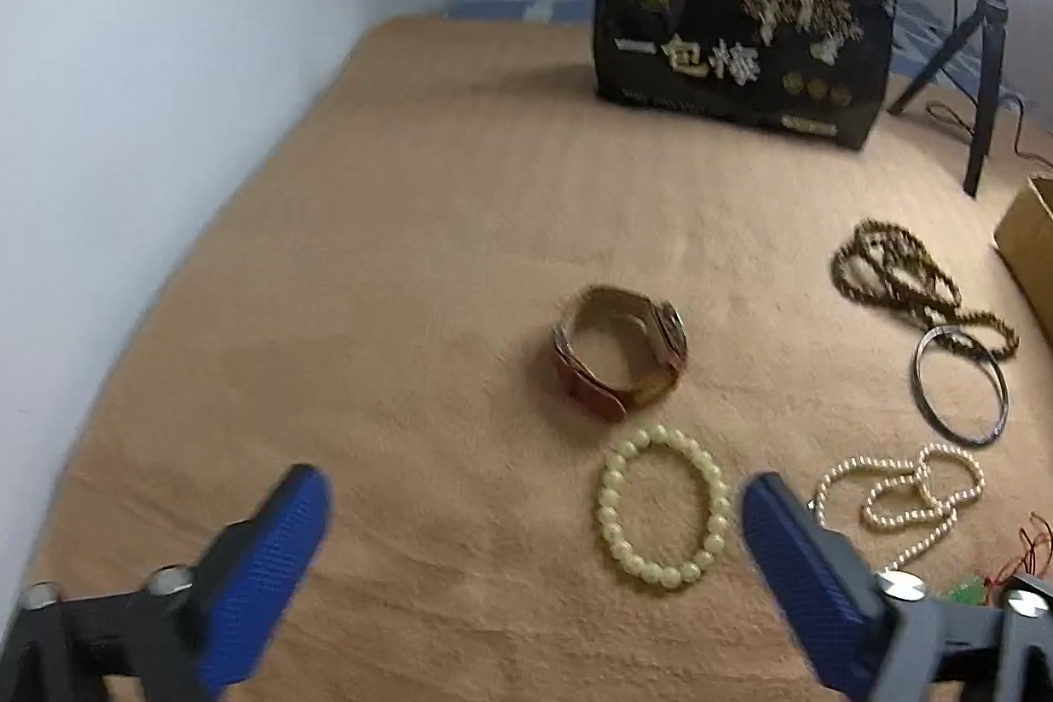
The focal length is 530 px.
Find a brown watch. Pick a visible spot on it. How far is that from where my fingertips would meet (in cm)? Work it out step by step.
Where the fingertips would meet: pixel (528, 463), depth ≈ 13.1 cm
Brown watch: pixel (619, 306), depth ≈ 24.2 cm
Forward = object depth − fingertip depth = 24.2 − 13.1 = 11.1 cm
Right of the fingertips ≈ 4.2 cm
Down from the fingertips ≈ -4.4 cm
Total distance = √(forward² + right² + down²) = √(11.1² + 4.2² + (-4.4)²) = 12.7 cm
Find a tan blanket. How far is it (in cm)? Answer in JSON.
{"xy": [463, 675], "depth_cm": 15.6}
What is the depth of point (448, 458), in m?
0.211
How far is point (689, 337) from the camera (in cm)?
24.3
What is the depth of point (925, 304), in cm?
23.7
